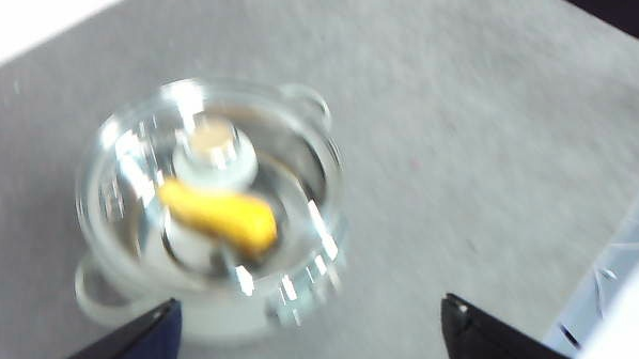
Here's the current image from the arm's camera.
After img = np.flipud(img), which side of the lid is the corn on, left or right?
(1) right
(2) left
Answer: 1
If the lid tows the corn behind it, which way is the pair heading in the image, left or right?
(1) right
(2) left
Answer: 2
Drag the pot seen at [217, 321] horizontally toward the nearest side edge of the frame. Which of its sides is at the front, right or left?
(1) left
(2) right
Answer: 1
